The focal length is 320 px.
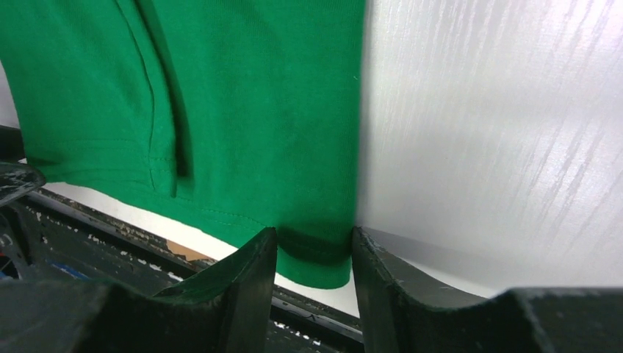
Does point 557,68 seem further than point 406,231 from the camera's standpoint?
No

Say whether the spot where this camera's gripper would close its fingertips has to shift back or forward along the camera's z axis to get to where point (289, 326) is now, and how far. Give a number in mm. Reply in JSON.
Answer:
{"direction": "forward", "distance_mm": 60}

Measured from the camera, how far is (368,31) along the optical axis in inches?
4.37

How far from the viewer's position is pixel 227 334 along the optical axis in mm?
63

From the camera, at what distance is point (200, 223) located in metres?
0.182

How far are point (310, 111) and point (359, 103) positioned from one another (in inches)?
0.77

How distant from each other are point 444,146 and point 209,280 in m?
0.091

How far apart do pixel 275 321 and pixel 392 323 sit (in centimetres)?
16.6

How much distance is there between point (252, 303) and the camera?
3.39 inches

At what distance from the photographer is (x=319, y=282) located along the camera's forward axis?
0.519 ft

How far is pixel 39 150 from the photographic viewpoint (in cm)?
21.0

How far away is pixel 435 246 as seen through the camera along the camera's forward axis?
5.36 inches

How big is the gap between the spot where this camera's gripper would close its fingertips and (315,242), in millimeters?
3

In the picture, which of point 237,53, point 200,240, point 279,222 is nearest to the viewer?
point 237,53

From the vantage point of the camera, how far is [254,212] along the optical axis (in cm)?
15.6

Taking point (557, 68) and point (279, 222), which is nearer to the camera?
point (557, 68)

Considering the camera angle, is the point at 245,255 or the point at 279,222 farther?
the point at 279,222

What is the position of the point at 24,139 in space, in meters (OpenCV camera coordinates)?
(-0.197, -0.028, 0.211)

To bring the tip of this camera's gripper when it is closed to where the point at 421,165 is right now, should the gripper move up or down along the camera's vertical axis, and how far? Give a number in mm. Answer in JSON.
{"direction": "up", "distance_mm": 32}

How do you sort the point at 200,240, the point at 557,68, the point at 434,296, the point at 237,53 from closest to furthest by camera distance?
the point at 434,296, the point at 557,68, the point at 237,53, the point at 200,240

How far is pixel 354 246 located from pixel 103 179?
0.570 ft

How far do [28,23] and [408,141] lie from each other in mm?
215

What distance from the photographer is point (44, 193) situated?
277 millimetres

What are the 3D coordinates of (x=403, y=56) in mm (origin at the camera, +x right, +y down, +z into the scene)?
(30, -43, 110)

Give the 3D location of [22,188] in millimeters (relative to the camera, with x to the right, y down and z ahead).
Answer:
(-175, 4, 186)

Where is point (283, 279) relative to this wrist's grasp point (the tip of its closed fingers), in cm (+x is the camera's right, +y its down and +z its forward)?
(-1.8, 3.1, 3.7)

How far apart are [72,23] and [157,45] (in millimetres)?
55
